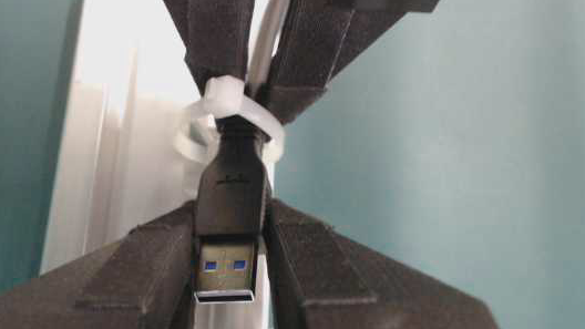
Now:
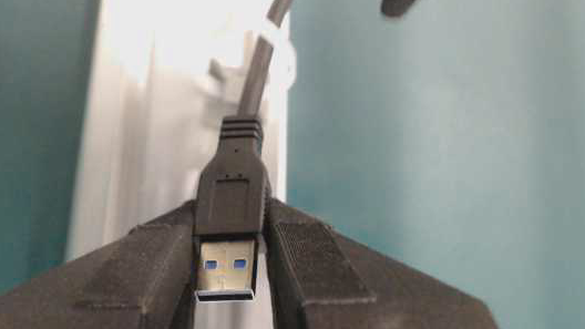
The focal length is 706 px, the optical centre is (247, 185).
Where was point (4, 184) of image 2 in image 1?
out of view
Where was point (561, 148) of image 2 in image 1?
[572, 207]
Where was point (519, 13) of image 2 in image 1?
[526, 57]
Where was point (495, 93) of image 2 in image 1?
[501, 145]
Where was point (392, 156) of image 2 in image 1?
[390, 216]
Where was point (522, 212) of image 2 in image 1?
[531, 278]
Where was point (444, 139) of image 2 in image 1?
[447, 196]
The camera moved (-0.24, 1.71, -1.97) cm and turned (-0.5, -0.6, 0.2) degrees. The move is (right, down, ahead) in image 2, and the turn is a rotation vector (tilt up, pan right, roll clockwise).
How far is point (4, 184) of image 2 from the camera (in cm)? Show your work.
Match in image 1: out of view, so can't triangulate
Estimated depth: about 22.8 cm
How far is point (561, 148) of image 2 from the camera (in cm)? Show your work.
Match in image 1: (572, 207)
Lens distortion: small
Corrected for the turn = (572, 207) rotated by (0.5, 0.6, -0.2) degrees = (581, 200)
Parallax in y = 200 - 148 = 52 px
Pixels from centre = 200 - 185 = 15 px
Depth = (focal length * move down - pixels from centre * move ahead) / parallax = (706 * 1.71 - 15 * (-1.97)) / 52 = (1207.26 - (-29.55)) / 52 = 1236.81 / 52 = 23.8 cm
